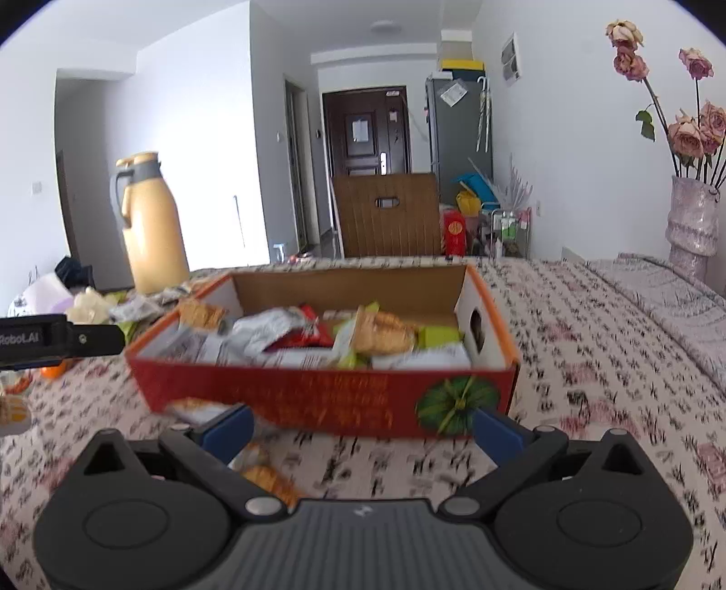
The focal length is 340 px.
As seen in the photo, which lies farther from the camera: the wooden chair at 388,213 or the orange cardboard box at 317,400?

The wooden chair

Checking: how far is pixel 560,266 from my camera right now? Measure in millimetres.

620 millimetres

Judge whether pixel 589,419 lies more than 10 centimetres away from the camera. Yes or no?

Yes

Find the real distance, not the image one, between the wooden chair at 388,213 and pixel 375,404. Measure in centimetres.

106.4 centimetres

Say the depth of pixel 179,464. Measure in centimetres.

6.8 centimetres

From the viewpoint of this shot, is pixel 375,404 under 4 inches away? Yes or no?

No

